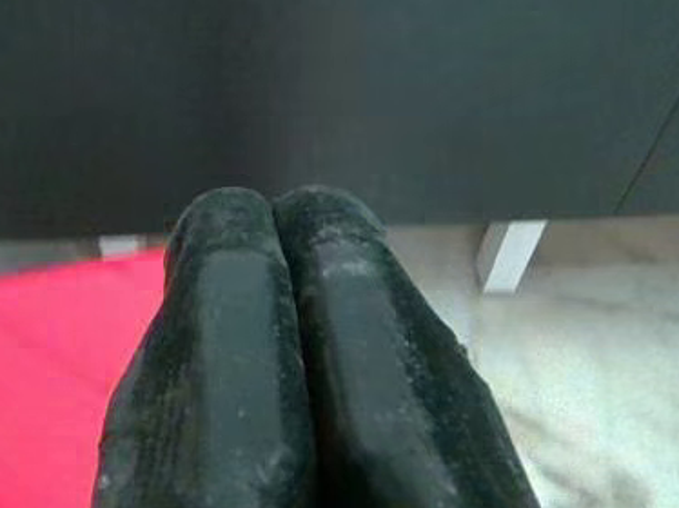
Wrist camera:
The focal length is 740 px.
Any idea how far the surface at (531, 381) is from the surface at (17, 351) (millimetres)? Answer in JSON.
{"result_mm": 649}

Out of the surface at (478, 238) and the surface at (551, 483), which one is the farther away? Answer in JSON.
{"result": "surface at (478, 238)"}

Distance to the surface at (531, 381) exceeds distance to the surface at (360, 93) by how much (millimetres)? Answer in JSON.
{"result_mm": 327}

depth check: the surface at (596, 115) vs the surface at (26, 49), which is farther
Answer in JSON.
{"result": "surface at (596, 115)"}

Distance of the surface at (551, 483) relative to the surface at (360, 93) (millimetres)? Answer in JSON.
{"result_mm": 453}

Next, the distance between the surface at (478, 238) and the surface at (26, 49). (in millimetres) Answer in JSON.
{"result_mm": 605}

